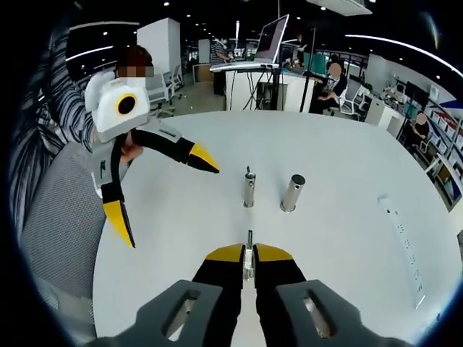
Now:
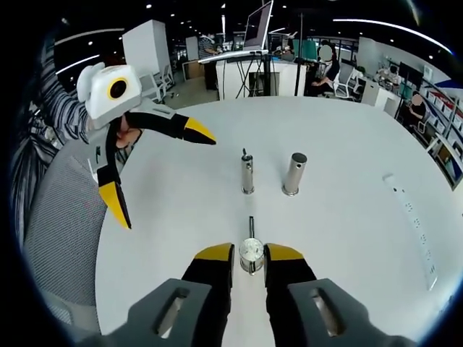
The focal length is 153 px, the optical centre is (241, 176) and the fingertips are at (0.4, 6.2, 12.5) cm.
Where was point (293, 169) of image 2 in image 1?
[291, 189]
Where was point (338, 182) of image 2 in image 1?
[334, 202]
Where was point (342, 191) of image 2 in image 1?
[337, 210]
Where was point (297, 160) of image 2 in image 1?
[296, 181]
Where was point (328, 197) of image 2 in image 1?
[323, 216]
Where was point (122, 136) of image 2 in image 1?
[126, 152]
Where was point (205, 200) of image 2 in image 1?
[208, 210]
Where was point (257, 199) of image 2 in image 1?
[256, 213]
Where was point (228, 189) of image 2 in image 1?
[229, 201]
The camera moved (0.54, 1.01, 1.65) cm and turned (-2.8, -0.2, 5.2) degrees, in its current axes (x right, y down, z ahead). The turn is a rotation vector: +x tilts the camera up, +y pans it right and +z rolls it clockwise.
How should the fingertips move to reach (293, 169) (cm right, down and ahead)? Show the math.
Match in image 1: (291, 189)
Lens distortion: small
Corrected for the turn = (291, 189) rotated by (2.8, 0.2, -5.2) degrees = (292, 177)
Disparity in y = 177 − 169 = 8 px, too small to triangulate
Depth by eye ≈ 18.1 cm
Right of the camera ≈ 6.4 cm
Down from the camera ≈ -0.9 cm
Offset = (right, down, depth) − fingertips = (6.4, -0.9, 18.1) − (0.4, 6.2, 12.5) = (6.0, -7.1, 5.6) cm
Between the fingers? no
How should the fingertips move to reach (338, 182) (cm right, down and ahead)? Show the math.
Match in image 1: (334, 202)
Lens distortion: too large to triangulate
Depth by eye ≈ 22.3 cm
Right of the camera ≈ 16.5 cm
Down from the camera ≈ 1.0 cm
Offset = (right, down, depth) − fingertips = (16.5, 1.0, 22.3) − (0.4, 6.2, 12.5) = (16.1, -5.2, 9.8) cm
Between the fingers? no
